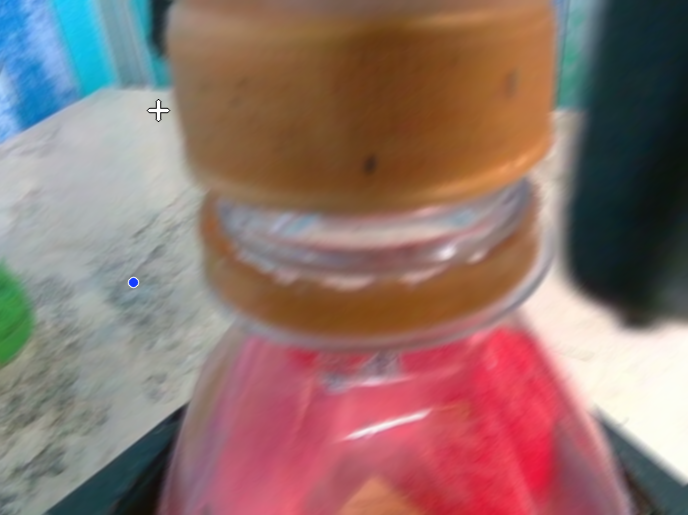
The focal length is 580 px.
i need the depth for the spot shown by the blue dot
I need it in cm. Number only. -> 39.9
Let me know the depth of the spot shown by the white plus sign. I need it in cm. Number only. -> 67.2
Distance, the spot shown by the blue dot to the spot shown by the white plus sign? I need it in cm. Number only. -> 33.7
